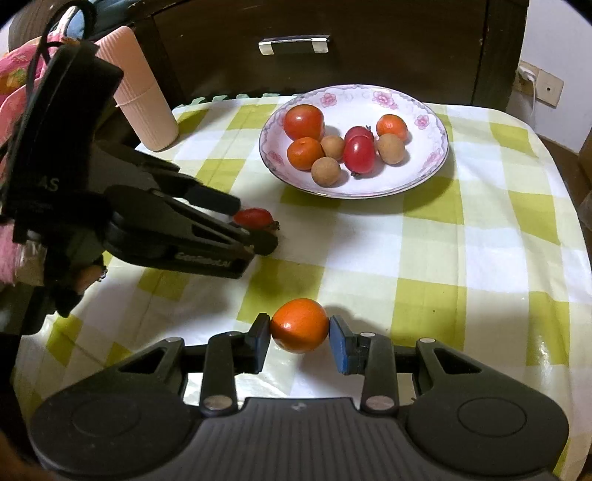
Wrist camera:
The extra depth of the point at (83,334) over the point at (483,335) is 2.0 inches.
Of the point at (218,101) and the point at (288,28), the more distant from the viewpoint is the point at (218,101).
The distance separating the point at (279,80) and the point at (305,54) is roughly 2.3 inches.
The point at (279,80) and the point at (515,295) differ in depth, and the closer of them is the point at (515,295).
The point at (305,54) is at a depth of 11.2 inches.
